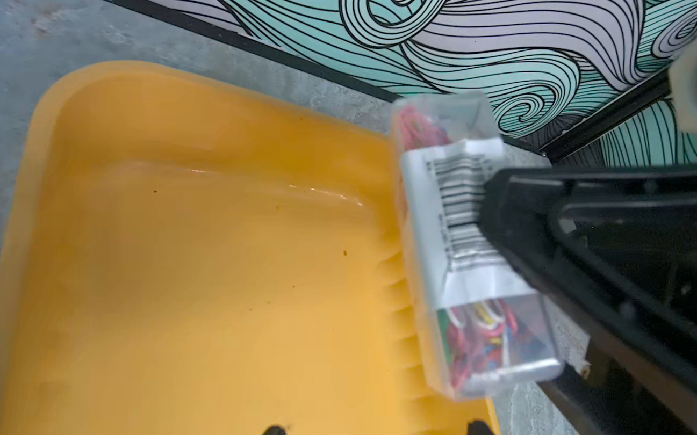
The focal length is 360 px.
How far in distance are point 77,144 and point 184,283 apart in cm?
9.0

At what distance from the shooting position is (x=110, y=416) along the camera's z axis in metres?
0.189

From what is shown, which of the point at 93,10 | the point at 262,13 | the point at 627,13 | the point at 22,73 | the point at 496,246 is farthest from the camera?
the point at 627,13

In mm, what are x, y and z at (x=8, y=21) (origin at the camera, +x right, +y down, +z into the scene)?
(-215, -117, 252)

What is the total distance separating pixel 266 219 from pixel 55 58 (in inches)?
6.52

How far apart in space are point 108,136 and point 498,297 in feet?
0.758

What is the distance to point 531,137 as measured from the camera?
25.91 inches

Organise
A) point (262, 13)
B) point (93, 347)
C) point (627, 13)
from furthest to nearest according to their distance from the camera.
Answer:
point (627, 13), point (262, 13), point (93, 347)

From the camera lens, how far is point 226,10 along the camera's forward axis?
362 mm

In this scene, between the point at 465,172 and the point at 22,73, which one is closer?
the point at 465,172

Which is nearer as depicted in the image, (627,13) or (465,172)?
(465,172)

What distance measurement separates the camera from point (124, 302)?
0.213 meters

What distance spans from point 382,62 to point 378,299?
0.943 feet

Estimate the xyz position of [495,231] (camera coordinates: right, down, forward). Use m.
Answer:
(0.033, 0.003, 0.079)

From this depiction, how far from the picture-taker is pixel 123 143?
0.766 ft

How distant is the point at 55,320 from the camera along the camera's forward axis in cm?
19.5

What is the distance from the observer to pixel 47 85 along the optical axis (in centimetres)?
24.6

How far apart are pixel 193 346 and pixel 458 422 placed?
0.184m

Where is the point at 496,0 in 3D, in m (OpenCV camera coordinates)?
(0.173, -0.233, 0.412)

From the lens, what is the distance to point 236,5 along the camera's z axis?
1.187ft

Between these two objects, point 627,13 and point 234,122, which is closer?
point 234,122

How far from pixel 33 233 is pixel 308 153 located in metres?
0.168

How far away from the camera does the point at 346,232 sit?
0.316 metres
